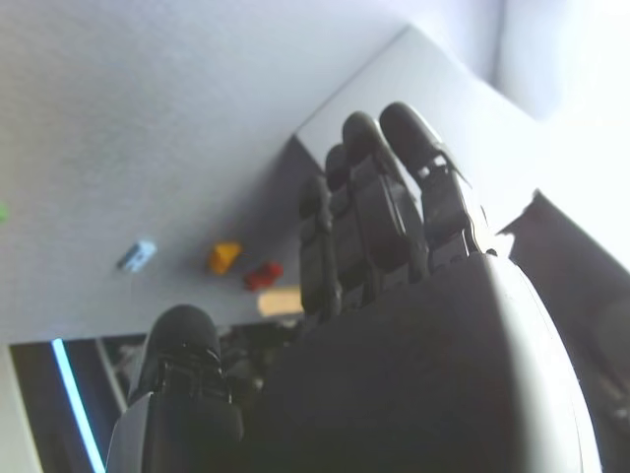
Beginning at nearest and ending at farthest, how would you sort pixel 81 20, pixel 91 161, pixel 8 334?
pixel 81 20, pixel 91 161, pixel 8 334

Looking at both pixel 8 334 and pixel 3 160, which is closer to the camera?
pixel 3 160

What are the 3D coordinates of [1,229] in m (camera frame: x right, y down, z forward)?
(-0.233, -0.016, 0.219)

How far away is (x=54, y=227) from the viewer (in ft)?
0.795

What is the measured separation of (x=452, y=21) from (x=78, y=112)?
0.323 meters

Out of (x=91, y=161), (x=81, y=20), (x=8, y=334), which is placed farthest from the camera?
(x=8, y=334)

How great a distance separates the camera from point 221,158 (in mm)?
283

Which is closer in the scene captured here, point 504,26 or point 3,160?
point 3,160

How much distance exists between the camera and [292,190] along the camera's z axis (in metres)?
0.383

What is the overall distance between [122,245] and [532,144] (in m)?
0.352

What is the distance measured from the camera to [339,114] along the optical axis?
29.2 cm

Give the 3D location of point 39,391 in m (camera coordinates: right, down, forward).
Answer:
(-0.460, 0.217, 0.489)

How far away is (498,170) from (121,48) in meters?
0.249

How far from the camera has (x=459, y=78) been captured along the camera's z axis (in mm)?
258

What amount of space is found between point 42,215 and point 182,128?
0.385 feet

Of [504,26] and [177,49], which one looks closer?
[177,49]

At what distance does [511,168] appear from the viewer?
231 mm

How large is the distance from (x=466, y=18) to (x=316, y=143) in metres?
0.199

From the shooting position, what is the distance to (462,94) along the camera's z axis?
0.837 feet

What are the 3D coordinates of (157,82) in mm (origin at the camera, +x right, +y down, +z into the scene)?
(-113, -107, 203)

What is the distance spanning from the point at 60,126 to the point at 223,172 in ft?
0.408

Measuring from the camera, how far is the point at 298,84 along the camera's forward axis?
26.7 centimetres

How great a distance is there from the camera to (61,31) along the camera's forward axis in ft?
0.511
